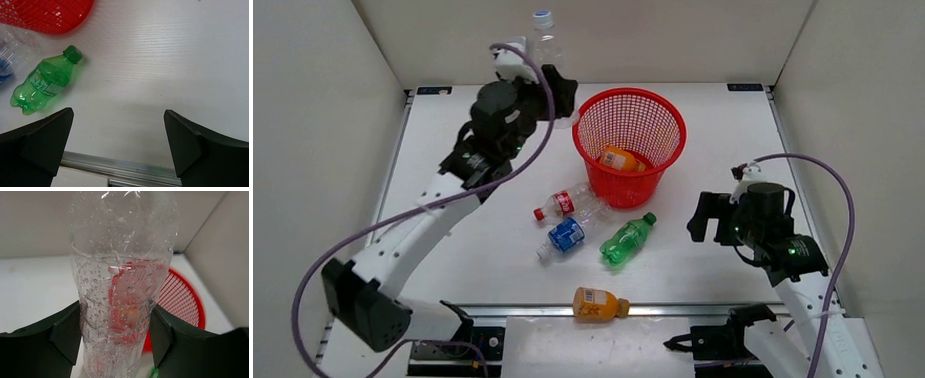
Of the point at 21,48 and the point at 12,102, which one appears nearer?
the point at 12,102

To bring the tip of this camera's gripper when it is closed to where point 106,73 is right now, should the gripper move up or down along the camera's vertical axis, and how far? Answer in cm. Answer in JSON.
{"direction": "up", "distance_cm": 6.0}

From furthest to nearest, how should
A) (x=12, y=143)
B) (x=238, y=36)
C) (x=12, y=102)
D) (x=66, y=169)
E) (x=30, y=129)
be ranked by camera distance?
(x=66, y=169) > (x=12, y=102) > (x=238, y=36) > (x=30, y=129) > (x=12, y=143)

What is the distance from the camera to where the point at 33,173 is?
8.6 cm

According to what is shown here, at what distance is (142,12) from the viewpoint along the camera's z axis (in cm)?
27.4

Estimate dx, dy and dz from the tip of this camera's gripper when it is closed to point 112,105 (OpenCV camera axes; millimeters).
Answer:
(-18, 3, 149)

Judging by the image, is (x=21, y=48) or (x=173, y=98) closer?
(x=173, y=98)

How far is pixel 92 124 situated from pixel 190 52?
23.0cm

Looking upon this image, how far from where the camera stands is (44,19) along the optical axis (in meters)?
0.23

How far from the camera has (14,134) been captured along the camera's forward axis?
0.268 ft

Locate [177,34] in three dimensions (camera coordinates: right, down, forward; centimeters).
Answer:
(9.2, -10.6, 26.4)

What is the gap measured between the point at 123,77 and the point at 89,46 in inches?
3.62

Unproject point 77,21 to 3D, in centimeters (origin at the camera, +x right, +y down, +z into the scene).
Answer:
(-8.9, -13.8, 28.2)

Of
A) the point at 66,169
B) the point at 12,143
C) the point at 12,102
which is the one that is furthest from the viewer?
the point at 66,169

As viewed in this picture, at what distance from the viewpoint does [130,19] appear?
27.9 cm

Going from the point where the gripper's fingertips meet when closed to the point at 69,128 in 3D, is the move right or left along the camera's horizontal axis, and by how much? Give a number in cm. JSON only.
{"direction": "left", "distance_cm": 4.6}

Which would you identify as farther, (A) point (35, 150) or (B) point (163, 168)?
(B) point (163, 168)

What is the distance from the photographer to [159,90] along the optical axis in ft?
0.91

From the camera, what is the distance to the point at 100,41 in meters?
0.29

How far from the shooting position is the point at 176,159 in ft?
0.37

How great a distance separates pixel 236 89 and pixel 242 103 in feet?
0.08

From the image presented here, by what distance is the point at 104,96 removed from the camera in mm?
301

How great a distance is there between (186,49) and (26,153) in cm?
26.7

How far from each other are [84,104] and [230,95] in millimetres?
266

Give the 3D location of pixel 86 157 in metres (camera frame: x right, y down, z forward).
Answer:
(-0.081, 0.129, 0.320)

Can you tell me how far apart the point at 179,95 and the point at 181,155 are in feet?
0.59

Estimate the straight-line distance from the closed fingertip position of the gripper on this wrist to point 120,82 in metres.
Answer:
0.15
